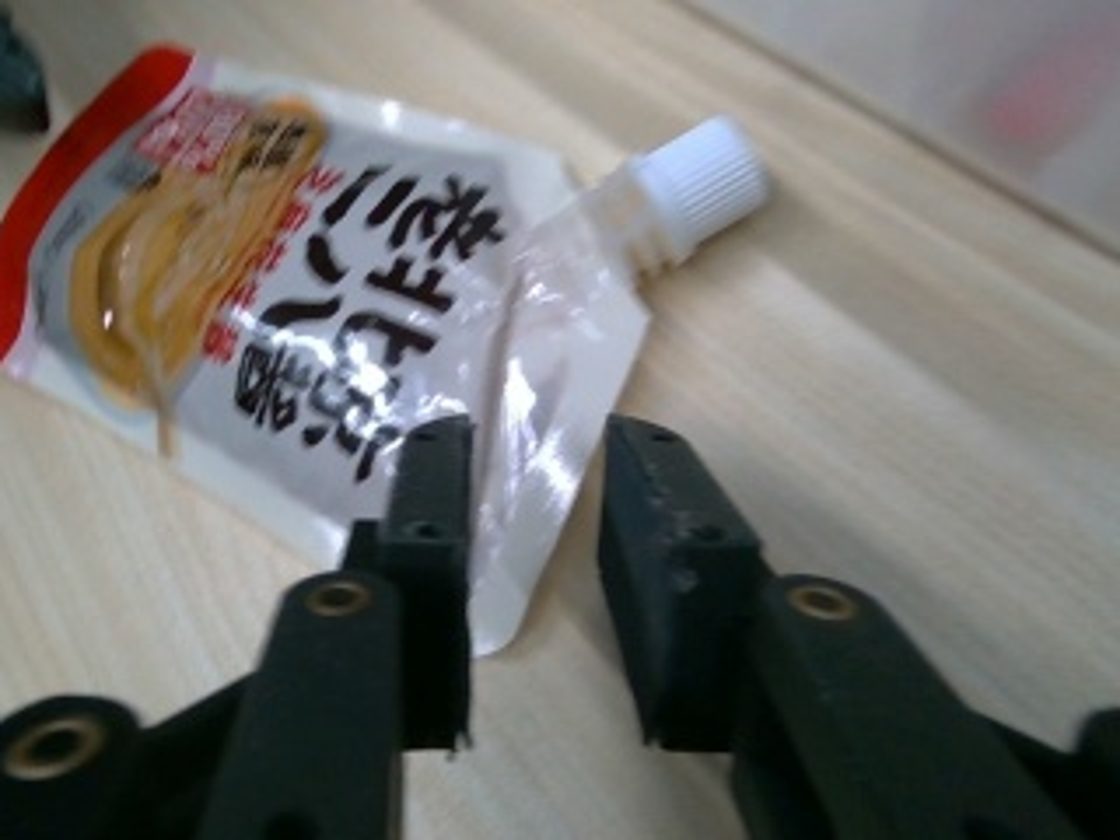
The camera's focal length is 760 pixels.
(1) An arrow in the image starts at the white screw cap @ (701, 176) and ends at the packet @ (306, 271). Ignoring vertical movement, which way does it point, right or left?
Solution: Left.
(2) A person facing toward the camera: which side of the white screw cap @ (701, 176) is the packet @ (306, 271) on for them, left or right?
Solution: Right.
